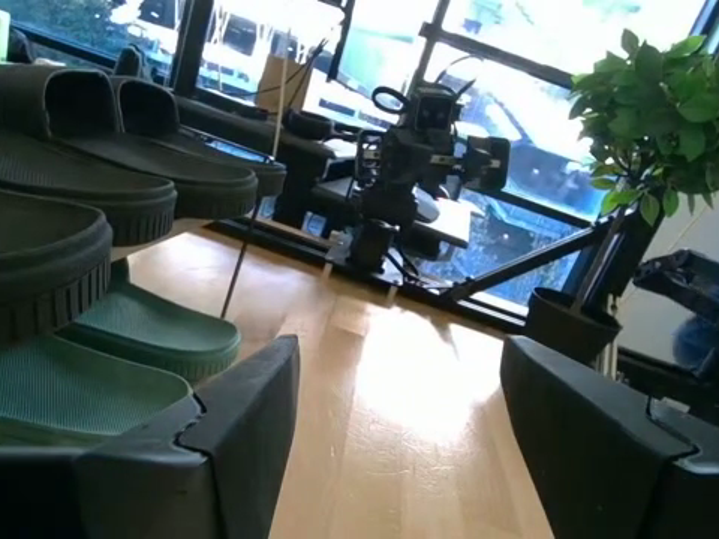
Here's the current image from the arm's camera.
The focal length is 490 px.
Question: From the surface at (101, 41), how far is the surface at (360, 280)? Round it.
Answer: 301 centimeters.

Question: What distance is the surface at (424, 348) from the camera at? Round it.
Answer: 62 centimeters.

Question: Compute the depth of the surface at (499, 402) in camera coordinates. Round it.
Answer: 55 centimeters.

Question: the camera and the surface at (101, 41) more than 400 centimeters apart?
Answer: No.

